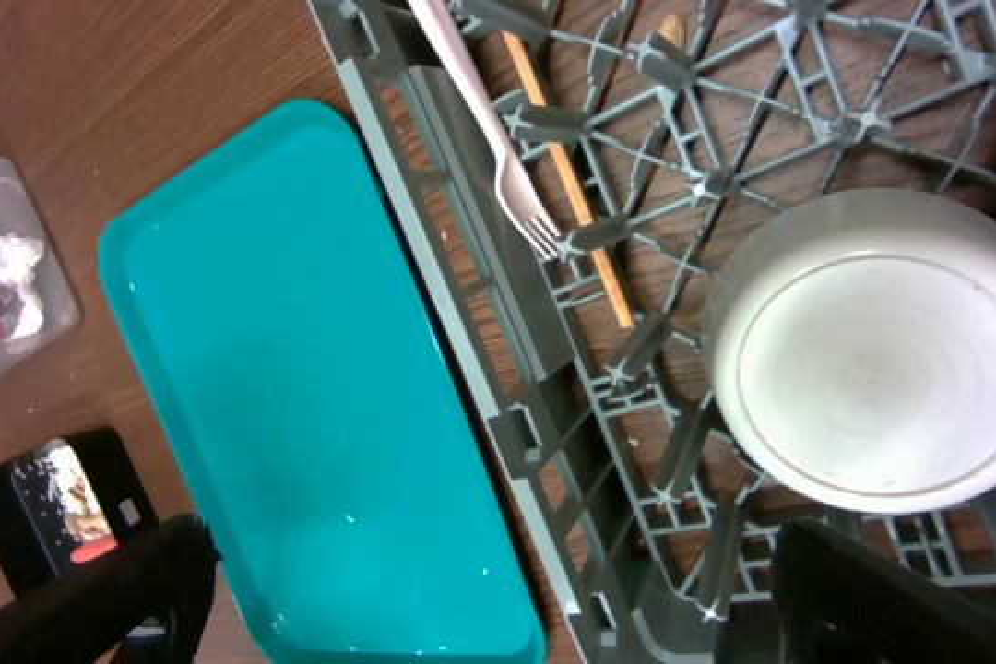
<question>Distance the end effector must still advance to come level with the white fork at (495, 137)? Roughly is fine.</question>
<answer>~23 centimetres</answer>
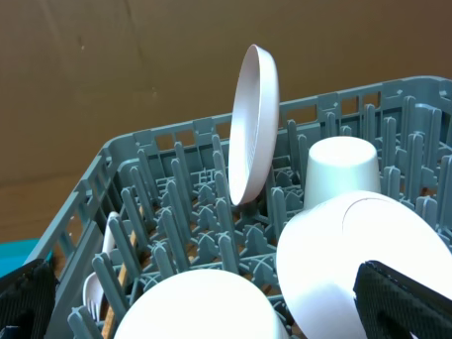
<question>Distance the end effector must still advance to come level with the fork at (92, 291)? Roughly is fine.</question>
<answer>~16 centimetres</answer>
